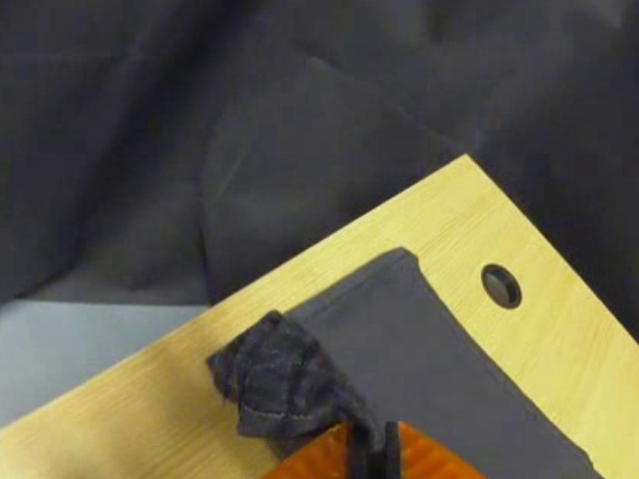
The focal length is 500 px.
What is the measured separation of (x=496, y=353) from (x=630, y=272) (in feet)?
0.98

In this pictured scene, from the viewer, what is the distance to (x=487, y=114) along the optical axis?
1.970 feet

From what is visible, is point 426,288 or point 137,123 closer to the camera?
point 426,288

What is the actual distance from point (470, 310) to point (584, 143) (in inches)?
11.90

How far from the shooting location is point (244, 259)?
872mm

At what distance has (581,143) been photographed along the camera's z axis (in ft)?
1.76

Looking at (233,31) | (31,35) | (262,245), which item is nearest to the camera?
(31,35)

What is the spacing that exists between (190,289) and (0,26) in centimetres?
73.9

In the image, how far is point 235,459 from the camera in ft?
0.92

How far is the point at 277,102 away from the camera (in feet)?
2.33

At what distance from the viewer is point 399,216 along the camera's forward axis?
1.558 feet

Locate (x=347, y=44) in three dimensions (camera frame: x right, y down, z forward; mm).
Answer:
(34, -314, 640)

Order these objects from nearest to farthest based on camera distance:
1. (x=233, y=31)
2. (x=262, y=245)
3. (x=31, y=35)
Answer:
(x=31, y=35) < (x=233, y=31) < (x=262, y=245)

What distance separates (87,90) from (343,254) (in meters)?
0.42

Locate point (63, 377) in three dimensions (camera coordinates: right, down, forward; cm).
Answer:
(-55.0, 33.1, 89.4)

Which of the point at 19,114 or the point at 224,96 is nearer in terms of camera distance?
the point at 19,114

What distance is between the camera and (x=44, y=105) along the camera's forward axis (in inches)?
20.63

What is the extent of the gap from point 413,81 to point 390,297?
1.286 ft

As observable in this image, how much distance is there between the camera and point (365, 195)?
747mm

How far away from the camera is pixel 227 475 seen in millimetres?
272

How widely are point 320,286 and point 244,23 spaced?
1.461 feet

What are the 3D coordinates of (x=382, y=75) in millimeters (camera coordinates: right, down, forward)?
(86, -267, 654)

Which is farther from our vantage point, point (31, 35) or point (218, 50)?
point (218, 50)
